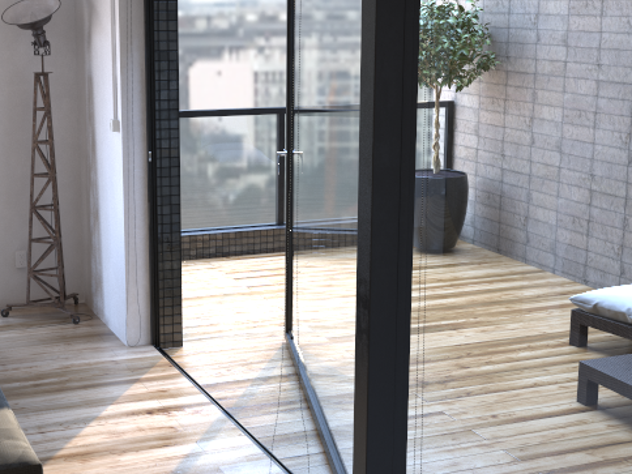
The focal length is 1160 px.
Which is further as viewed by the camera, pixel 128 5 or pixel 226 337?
pixel 226 337

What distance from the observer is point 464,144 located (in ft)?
12.3

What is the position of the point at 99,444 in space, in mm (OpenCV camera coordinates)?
(-898, 863, 4762)

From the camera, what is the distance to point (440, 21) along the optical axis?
3628 mm

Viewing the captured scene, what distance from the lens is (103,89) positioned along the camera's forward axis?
6.15 m

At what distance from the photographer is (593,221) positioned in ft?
13.2

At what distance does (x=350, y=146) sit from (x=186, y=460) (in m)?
1.46

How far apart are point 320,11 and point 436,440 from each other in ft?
6.30

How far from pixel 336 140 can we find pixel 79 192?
2809 mm

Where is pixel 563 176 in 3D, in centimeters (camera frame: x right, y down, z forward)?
(83, -20, 393)

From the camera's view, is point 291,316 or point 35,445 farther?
point 291,316

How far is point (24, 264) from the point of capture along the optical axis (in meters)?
6.77

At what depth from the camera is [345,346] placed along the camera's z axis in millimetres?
4323

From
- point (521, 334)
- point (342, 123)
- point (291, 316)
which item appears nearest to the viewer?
point (521, 334)

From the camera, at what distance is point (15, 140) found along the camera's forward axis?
6.63 metres

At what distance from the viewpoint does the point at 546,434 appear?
13.5ft

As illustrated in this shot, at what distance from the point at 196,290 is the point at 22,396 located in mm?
2236

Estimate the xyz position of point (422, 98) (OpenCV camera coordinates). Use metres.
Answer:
(0.33, -0.43, 3.65)

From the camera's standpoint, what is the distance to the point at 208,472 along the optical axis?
4.51 meters

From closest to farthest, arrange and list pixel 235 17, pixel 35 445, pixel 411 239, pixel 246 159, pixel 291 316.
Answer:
pixel 411 239, pixel 35 445, pixel 291 316, pixel 246 159, pixel 235 17

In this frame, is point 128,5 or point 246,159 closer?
point 128,5

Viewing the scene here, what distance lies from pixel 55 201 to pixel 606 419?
348 centimetres

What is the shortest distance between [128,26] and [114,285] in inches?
55.6
